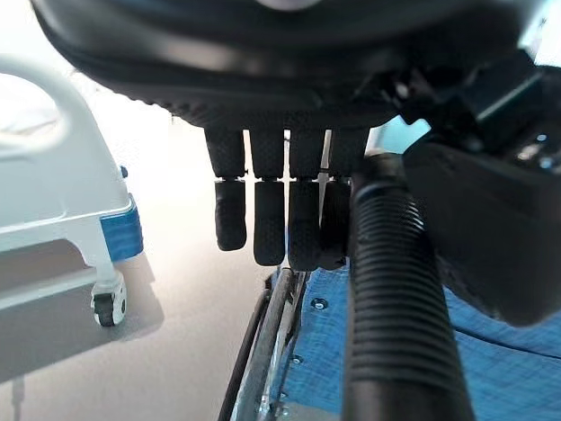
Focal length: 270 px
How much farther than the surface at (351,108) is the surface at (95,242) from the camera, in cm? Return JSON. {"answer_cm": 41.9}
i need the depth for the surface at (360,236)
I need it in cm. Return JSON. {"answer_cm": 6.9}
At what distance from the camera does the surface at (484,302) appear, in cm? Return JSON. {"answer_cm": 6.0}
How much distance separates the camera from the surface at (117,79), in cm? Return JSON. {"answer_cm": 6.2}
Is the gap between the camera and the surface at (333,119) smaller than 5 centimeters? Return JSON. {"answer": false}
